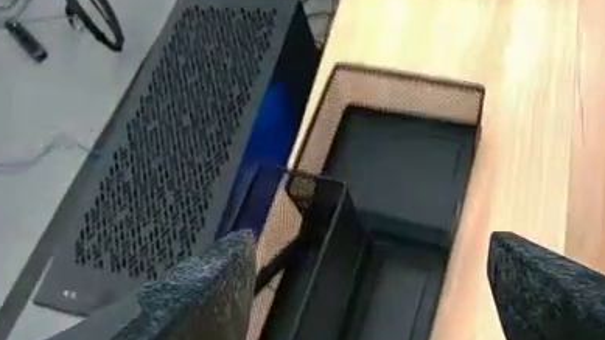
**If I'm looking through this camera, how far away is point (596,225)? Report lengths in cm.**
It's about 44.8cm away.

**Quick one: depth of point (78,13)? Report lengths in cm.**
Maybe 155.2cm.

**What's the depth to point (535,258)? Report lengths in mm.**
Somewhere near 87mm.

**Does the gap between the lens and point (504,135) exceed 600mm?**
No.

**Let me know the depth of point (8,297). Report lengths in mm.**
About 1402mm.

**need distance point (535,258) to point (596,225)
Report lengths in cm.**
Just about 43.0cm.

